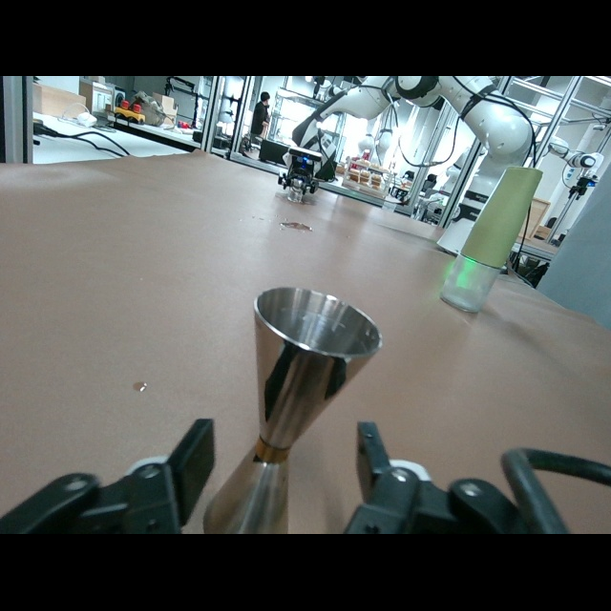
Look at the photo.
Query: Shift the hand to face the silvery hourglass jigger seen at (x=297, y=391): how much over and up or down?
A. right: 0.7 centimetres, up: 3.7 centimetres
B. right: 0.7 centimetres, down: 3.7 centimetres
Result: A.
